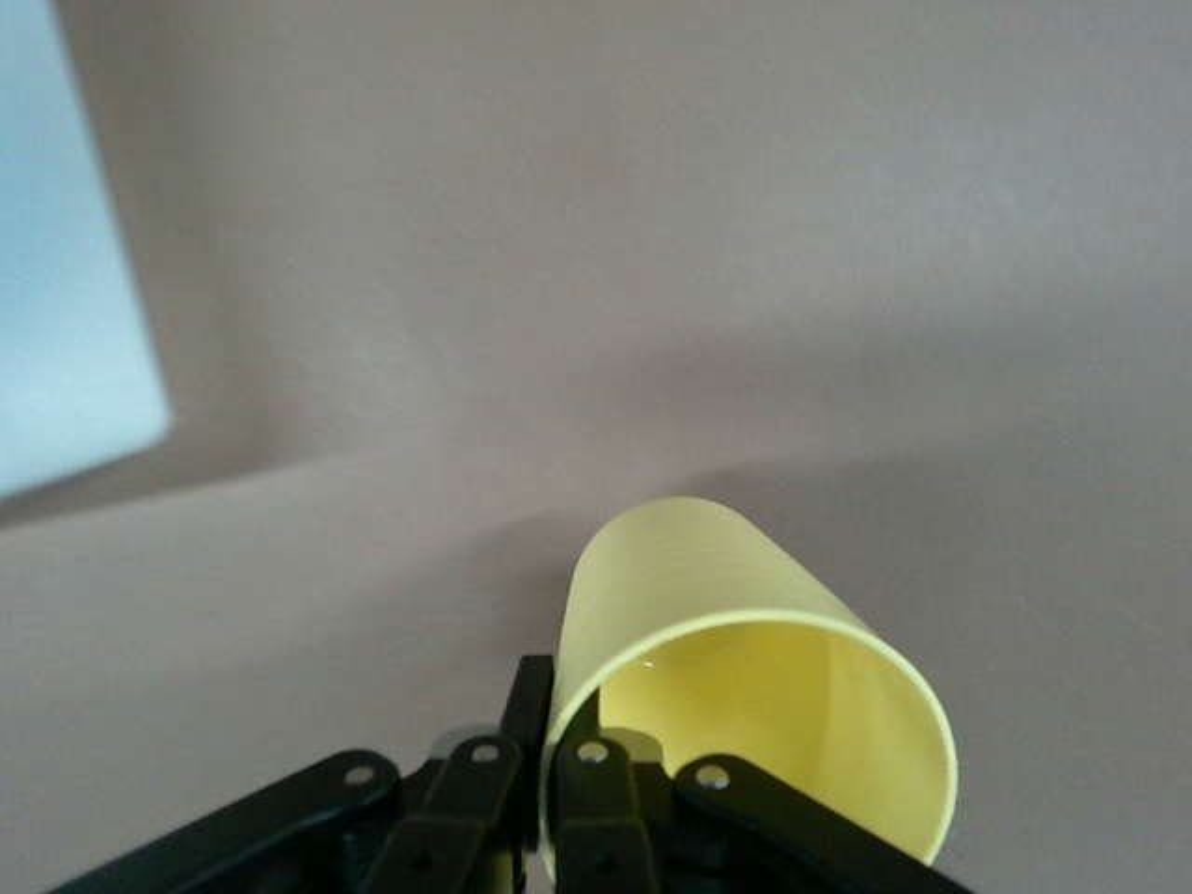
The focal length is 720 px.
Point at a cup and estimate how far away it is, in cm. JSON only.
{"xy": [745, 690], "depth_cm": 18.7}
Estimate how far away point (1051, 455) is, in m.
0.264
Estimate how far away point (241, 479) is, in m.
0.245
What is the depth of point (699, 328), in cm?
25.0
